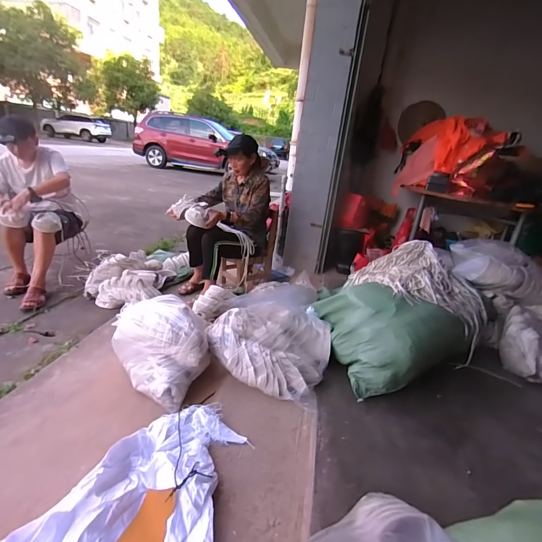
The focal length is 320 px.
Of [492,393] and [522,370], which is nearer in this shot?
[492,393]

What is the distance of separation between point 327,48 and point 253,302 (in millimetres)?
1767

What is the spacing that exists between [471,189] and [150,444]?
8.644 feet

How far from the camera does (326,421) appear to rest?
4.064 feet

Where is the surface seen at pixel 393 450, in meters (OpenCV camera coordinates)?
(0.461, 0.676, 1.216)

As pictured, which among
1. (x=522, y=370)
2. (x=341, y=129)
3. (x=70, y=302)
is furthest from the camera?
(x=341, y=129)

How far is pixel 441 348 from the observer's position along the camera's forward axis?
1.468 meters

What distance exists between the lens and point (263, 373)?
1350 mm

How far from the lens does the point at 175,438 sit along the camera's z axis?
1.091 metres

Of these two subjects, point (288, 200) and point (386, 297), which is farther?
point (288, 200)

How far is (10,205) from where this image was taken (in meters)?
2.192

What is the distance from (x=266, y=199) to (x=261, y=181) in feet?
0.421

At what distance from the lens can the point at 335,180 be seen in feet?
8.650

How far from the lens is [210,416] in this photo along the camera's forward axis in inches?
46.25

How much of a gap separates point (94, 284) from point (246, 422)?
1.538m

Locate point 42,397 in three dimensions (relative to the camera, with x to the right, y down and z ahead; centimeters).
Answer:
(-92.2, 51.2, 130.3)

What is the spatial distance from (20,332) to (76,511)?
1365mm

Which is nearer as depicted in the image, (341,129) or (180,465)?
(180,465)

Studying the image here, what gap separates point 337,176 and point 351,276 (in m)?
1.024

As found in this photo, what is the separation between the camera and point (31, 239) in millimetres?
2254

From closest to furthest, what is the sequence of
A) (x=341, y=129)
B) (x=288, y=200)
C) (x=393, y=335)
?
(x=393, y=335) → (x=341, y=129) → (x=288, y=200)

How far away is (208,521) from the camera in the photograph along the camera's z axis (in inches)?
32.90

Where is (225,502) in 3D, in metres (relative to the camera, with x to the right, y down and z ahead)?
(-0.130, 0.665, 0.930)
